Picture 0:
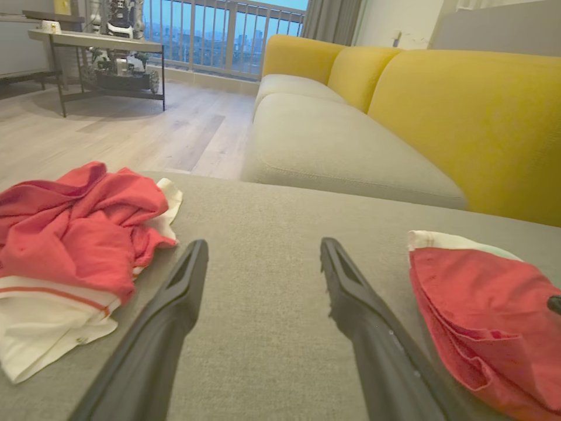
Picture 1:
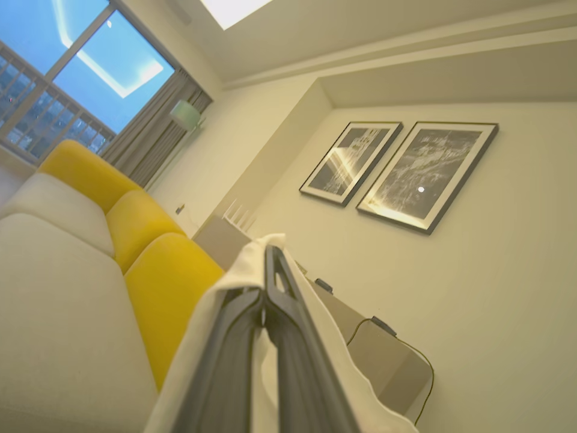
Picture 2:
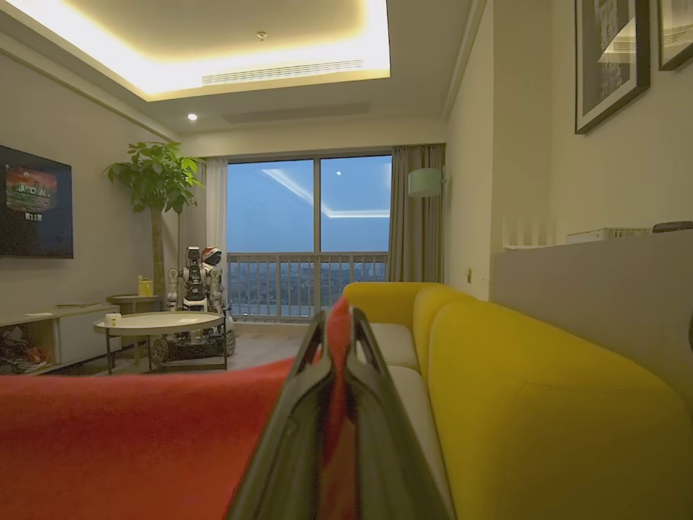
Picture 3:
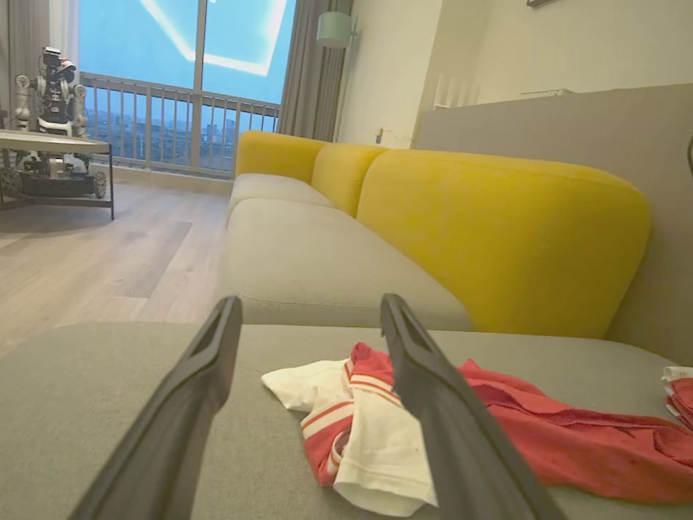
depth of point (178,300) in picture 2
~3.042 m
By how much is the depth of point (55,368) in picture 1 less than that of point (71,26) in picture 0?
1.788 m
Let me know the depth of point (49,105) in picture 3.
~2.175 m
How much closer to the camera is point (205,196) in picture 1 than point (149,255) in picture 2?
1.443 m
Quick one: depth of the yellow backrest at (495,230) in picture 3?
~0.859 m
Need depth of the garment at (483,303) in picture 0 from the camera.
~0.240 m
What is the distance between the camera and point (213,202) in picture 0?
~0.396 m
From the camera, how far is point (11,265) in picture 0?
~0.189 m
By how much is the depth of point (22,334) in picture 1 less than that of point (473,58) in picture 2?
1.871 m
